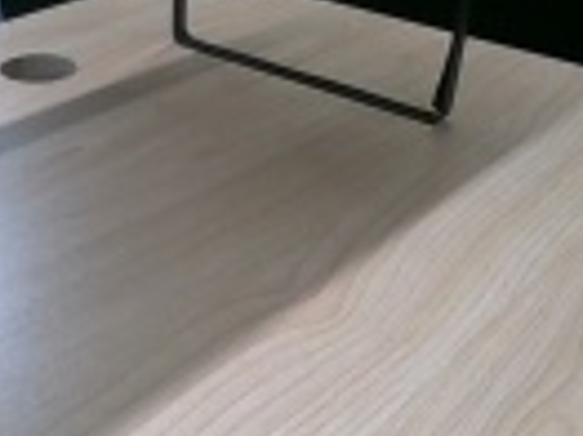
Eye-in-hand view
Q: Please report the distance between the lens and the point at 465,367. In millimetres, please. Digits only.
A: 461
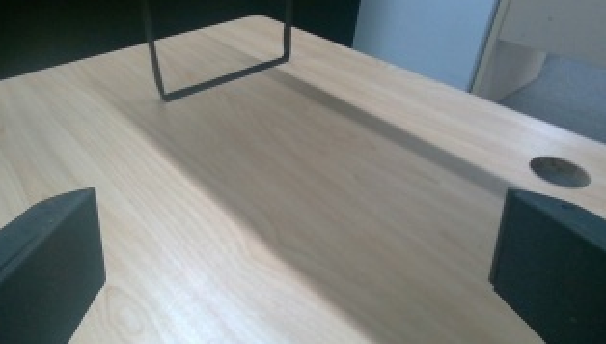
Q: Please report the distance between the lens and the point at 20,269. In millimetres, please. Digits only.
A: 62
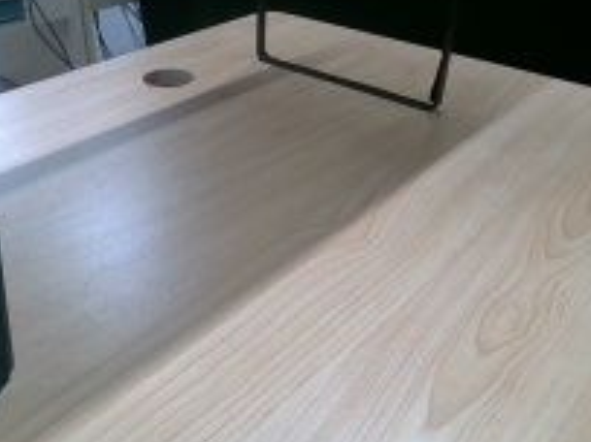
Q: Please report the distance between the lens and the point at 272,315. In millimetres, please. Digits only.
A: 408
